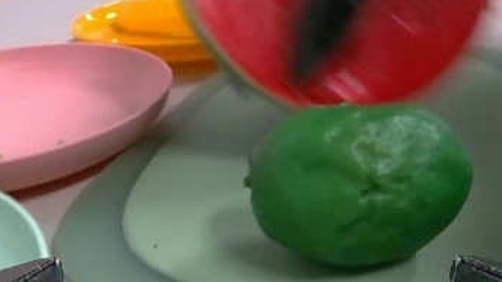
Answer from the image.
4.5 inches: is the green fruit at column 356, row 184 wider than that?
no

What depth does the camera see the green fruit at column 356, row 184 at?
16.7 centimeters

